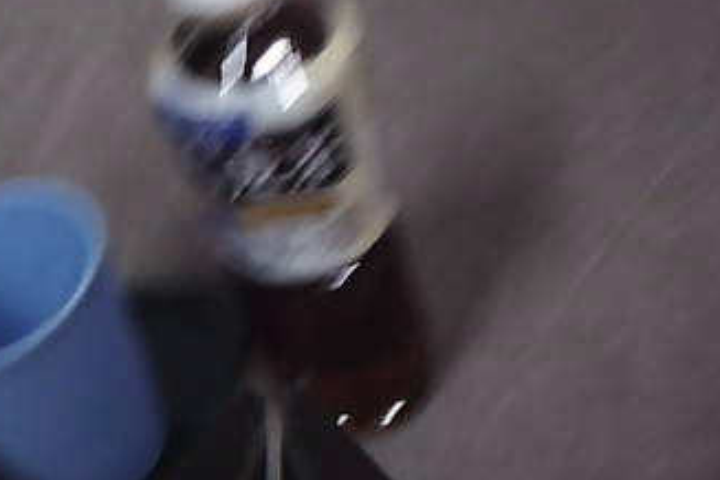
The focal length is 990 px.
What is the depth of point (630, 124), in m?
0.46
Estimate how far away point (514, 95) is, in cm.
49.3
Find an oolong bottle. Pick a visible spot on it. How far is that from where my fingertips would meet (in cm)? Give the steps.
Where the fingertips would meet: pixel (276, 420), depth ≈ 12.3 cm
Oolong bottle: pixel (285, 164), depth ≈ 26.1 cm
Forward = object depth − fingertip depth = 26.1 − 12.3 = 13.8 cm
Right of the fingertips ≈ 0.3 cm
Down from the fingertips ≈ -3.4 cm
Distance = √(forward² + right² + down²) = √(13.8² + 0.3² + (-3.4)²) = 14.2 cm
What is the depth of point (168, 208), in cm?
49.1
